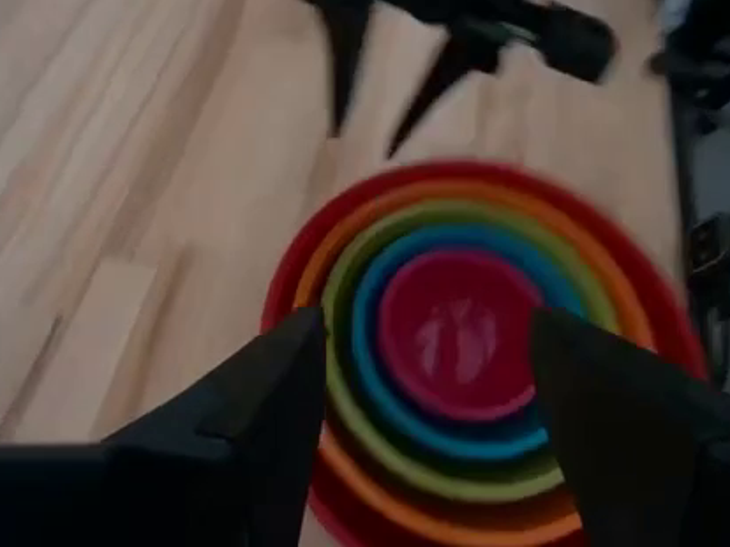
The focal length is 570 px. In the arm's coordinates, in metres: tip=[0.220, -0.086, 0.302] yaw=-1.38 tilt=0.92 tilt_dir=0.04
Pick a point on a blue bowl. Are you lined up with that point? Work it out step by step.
Blue bowl: pixel (501, 440)
Spot straight below the gripper: (328, 492)
Gap right in the picture ≈ 0.101 m
Gap up in the picture ≈ 0.032 m
Picture right, in the arm's axes = (cos(yaw), sin(yaw)) = (cos(-1.38), sin(-1.38)) = (0.190, -0.982)
Picture up, in the arm's axes = (-sin(yaw), cos(yaw)) = (0.982, 0.190)
Move = gap right * picture right + gap up * picture up = 0.101 * (0.190, -0.982) + 0.032 * (0.982, 0.190) = (0.051, -0.093) m
Goal = tip + move = (0.220, -0.086) + (0.051, -0.093) = (0.271, -0.179) m
Length of the move = sqrt(0.051^2 + (-0.093)^2) = 0.106 m
Lined up (within 0.02 m)? 0.106 >= 0.02, so no
